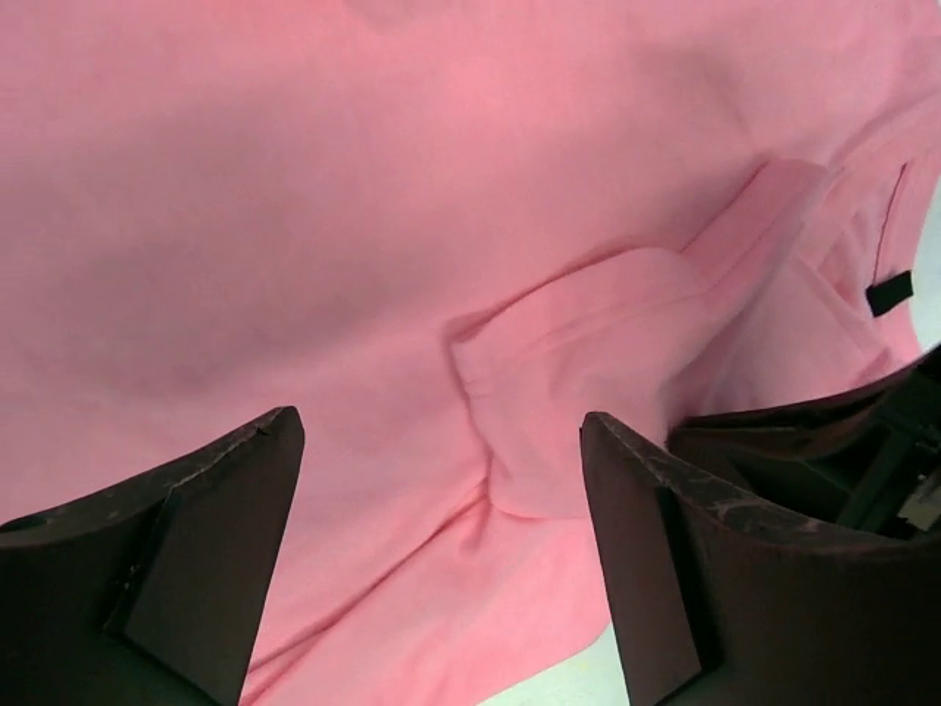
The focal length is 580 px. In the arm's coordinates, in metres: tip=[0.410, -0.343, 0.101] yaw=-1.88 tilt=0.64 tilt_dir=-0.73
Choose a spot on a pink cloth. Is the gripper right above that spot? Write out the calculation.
Pink cloth: at (452, 228)
Going straight down, the gripper lands at: (389, 345)
Error right in the picture ≈ 0.024 m
Error up in the picture ≈ 0.043 m
Picture right, in the arm's axes = (cos(yaw), sin(yaw)) = (cos(-1.88), sin(-1.88)) = (-0.304, -0.953)
Picture up, in the arm's axes = (-sin(yaw), cos(yaw)) = (0.953, -0.304)
Move = error right × picture right + error up × picture up = 0.024 × (-0.304, -0.953) + 0.043 × (0.953, -0.304) = (0.034, -0.036) m
Target = tip + move = (0.410, -0.343) + (0.034, -0.036) = (0.444, -0.379) m
Length of the move = √(0.034² + (-0.036)²) = 0.050 m
Lined up (within 0.02 m)? 0.050 ≥ 0.02, so no
